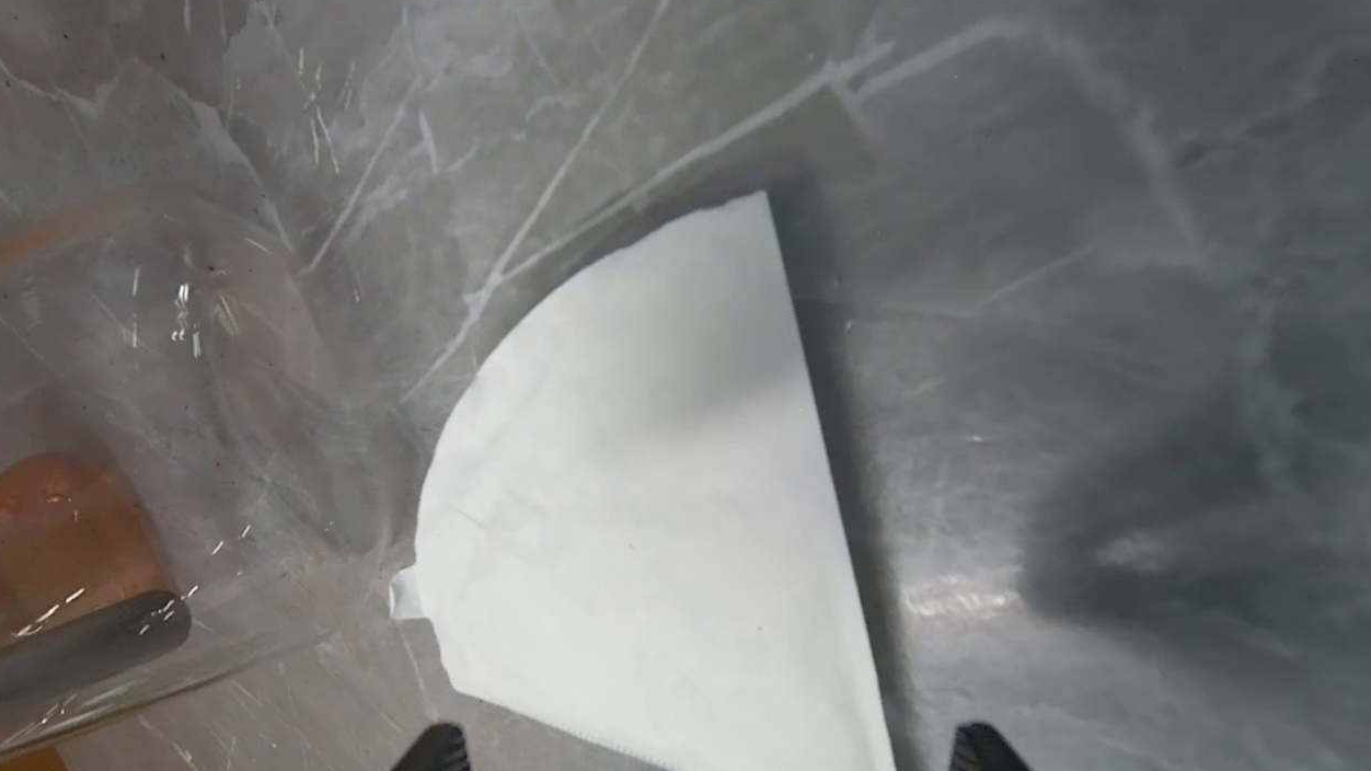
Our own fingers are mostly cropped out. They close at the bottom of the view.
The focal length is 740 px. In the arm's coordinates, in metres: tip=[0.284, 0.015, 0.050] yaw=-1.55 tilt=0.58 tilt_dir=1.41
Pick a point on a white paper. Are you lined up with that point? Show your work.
White paper: pixel (633, 578)
Spot straight below the gripper: (834, 587)
Offset right in the picture ≈ -0.043 m
Offset up in the picture ≈ -0.015 m
Picture right, in the arm's axes = (cos(yaw), sin(yaw)) = (cos(-1.55), sin(-1.55)) = (0.021, -1.000)
Picture up, in the arm's axes = (-sin(yaw), cos(yaw)) = (1.000, 0.021)
Move = offset right · picture right + offset up · picture up = -0.043 · (0.021, -1.000) + (-0.015) · (1.000, 0.021) = (-0.016, 0.043) m
Target = tip + move = (0.284, 0.015) + (-0.016, 0.043) = (0.268, 0.058) m
Length of the move = √((-0.016)² + 0.043²) = 0.046 m
Lined up (within 0.02 m)? 0.046 ≥ 0.02, so no
